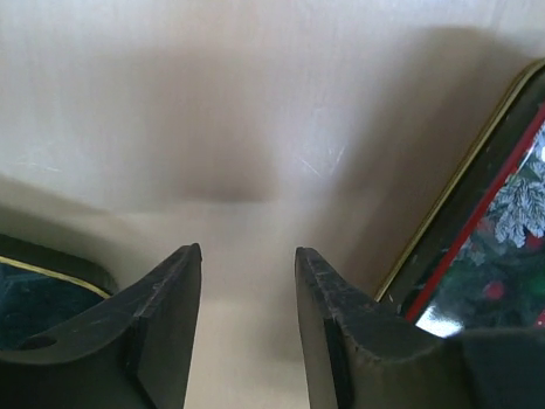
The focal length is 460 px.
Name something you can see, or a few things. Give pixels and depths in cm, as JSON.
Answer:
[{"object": "lid", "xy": [543, 210], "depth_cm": 14.5}, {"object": "table", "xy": [248, 258], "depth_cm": 18.0}]

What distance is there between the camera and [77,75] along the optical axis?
0.453 feet

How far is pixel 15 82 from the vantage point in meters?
0.136

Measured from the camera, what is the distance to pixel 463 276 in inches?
6.13

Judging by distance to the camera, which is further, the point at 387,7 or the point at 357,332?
the point at 387,7

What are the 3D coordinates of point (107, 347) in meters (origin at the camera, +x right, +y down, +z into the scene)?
(-0.025, 0.022, 0.069)

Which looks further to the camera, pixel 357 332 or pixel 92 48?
pixel 92 48

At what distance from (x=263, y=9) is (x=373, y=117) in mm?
52

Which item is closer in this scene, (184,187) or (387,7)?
(387,7)

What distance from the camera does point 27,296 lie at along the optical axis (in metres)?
0.170

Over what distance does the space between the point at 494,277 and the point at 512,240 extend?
0.048ft

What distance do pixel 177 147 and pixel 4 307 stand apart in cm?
9.4

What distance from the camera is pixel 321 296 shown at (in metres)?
0.099

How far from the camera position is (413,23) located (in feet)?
0.474

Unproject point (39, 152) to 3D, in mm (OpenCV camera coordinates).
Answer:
(-76, -17, 148)

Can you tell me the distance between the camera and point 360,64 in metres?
0.149

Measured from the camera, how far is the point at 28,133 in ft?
0.474
